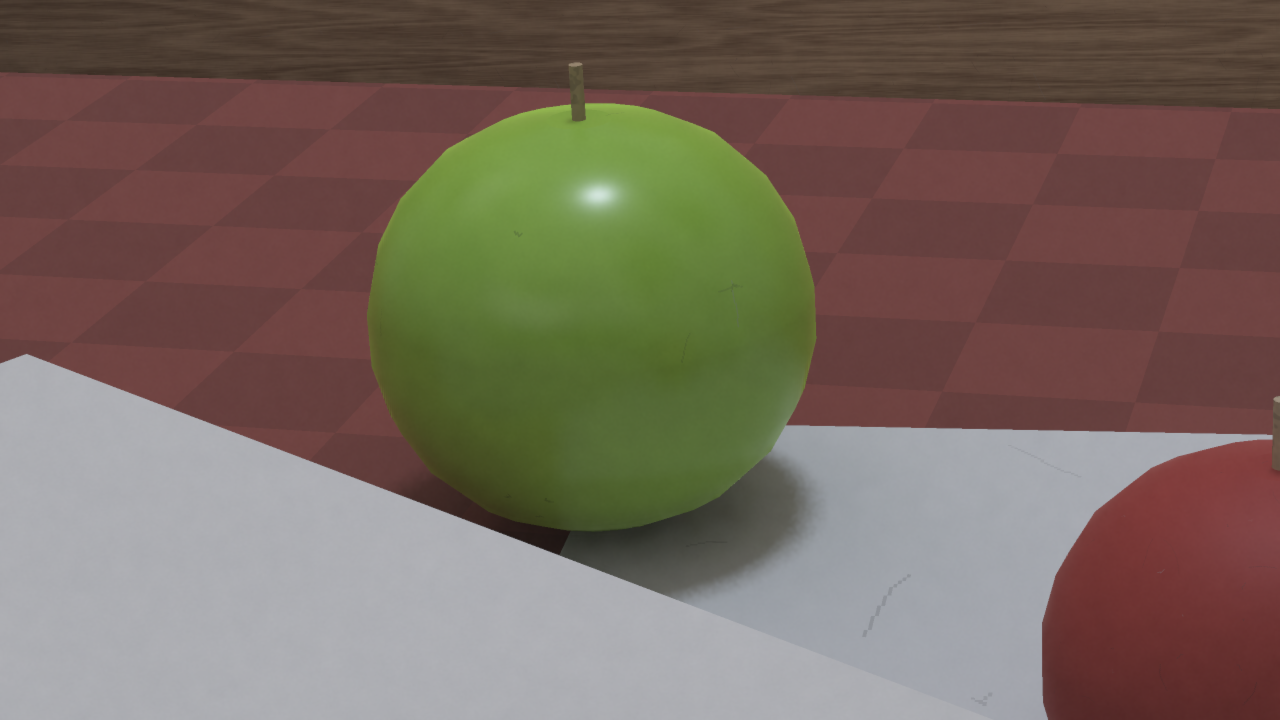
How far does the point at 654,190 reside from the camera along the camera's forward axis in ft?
1.689

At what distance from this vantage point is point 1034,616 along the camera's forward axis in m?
0.508

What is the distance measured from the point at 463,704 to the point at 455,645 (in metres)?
0.017

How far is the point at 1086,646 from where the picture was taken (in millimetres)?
408

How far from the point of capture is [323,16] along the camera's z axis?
3.260 m

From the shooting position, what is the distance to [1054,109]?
78.3 cm

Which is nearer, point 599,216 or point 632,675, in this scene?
point 632,675

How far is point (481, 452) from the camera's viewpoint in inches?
20.47

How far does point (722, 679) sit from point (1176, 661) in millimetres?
63

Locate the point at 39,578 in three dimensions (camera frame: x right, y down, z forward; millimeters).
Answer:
(-85, 31, 420)

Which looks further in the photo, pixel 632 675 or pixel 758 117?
pixel 758 117

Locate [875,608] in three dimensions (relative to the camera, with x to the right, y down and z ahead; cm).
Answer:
(4.1, 4.3, 51.4)

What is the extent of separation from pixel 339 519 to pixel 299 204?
320 mm

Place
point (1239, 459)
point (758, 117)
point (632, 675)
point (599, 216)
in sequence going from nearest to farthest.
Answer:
point (632, 675) < point (1239, 459) < point (599, 216) < point (758, 117)

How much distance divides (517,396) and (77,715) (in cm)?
14.4

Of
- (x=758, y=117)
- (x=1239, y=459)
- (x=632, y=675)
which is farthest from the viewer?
(x=758, y=117)

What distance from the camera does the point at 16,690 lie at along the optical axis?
0.389 meters

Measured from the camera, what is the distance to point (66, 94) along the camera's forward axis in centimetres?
84.8

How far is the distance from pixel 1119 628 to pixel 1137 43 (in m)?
2.806

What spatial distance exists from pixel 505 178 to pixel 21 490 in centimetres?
11.1

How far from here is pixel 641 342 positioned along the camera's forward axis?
0.507m

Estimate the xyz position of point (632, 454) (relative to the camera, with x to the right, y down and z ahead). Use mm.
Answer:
(-1, 16, 515)

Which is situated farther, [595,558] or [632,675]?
[595,558]
